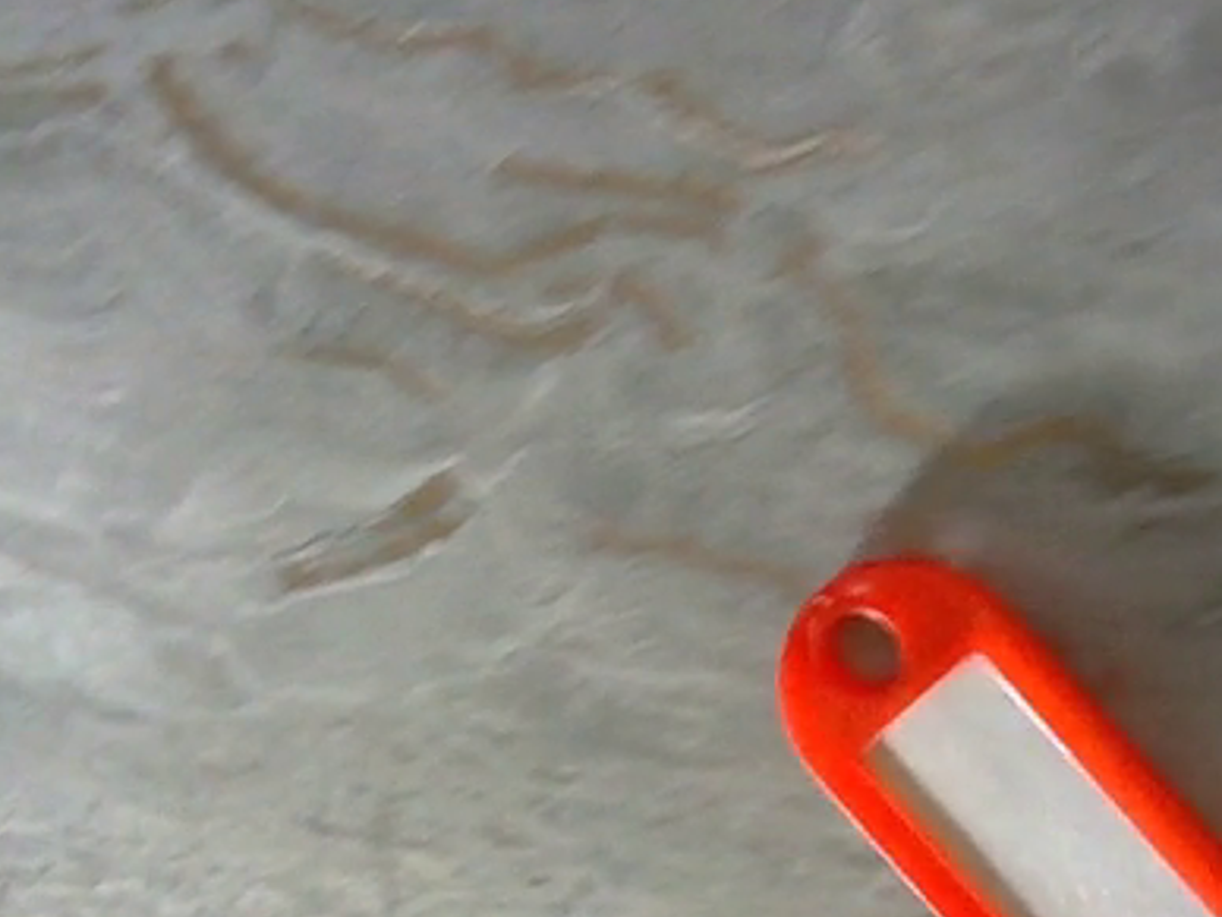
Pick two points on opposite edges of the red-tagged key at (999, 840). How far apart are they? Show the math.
True span ≈ 2.1 cm
Edges: (930, 903), (1120, 733)
Span in pixels = √((1120 - 930)² + (903 - 733)²) = 255 px
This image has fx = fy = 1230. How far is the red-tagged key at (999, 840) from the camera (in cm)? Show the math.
Distance = focal length · true span / span in pixels = 1230 · 2.1 / 255 = 10.1 cm
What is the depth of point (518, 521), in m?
0.111
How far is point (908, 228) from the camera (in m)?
0.094
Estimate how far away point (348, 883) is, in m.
0.125
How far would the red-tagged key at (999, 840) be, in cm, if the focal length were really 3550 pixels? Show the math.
Distance = focal length · true span / span in pixels = 3550 · 2.1 / 255 = 29.2 cm
